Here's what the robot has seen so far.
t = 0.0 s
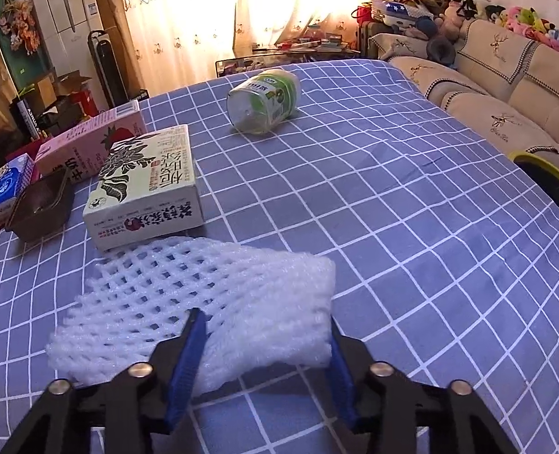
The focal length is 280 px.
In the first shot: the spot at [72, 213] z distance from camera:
195 mm
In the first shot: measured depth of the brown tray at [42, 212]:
164 mm
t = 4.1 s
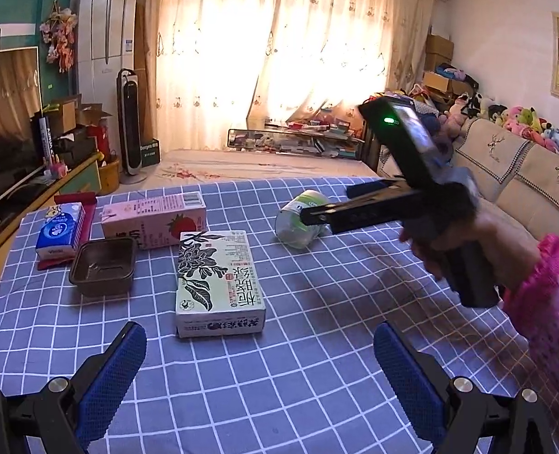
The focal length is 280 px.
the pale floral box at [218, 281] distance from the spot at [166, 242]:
110 mm
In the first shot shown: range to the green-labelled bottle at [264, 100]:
230 mm
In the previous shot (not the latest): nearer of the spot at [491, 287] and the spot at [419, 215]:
The spot at [491, 287]
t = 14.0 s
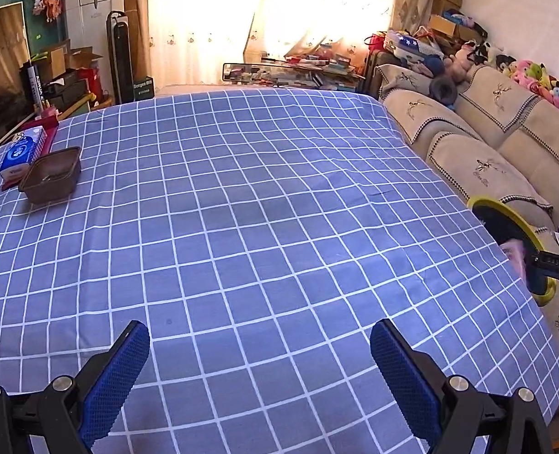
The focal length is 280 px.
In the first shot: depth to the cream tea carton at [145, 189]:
144 mm
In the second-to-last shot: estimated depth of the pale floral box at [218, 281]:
230 mm
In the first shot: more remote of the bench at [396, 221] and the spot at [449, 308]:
The bench at [396, 221]
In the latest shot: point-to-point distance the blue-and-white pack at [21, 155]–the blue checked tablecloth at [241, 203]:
289 mm
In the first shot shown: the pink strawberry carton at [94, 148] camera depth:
218 mm
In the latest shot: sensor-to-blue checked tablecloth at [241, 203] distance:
244 mm
